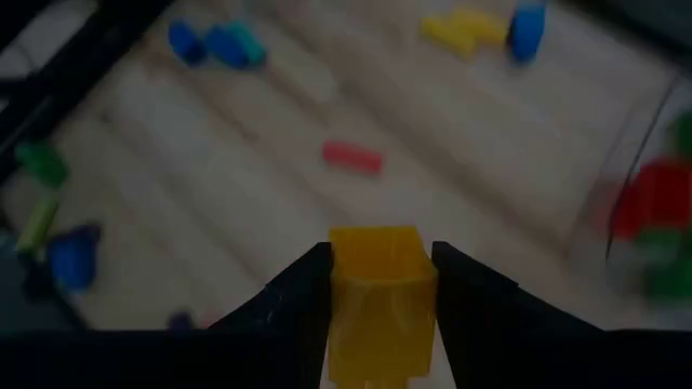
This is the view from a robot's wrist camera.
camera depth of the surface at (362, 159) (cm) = 43
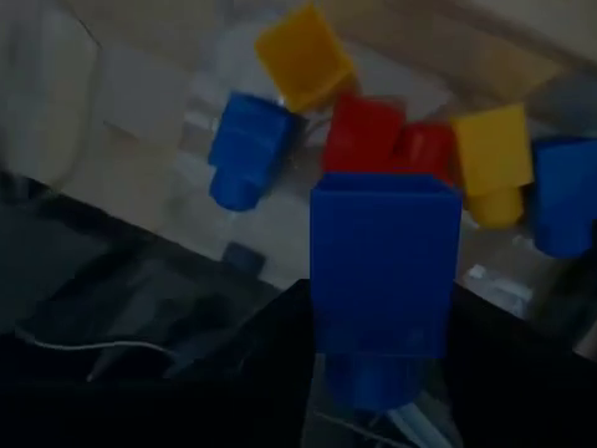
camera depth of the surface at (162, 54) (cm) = 24
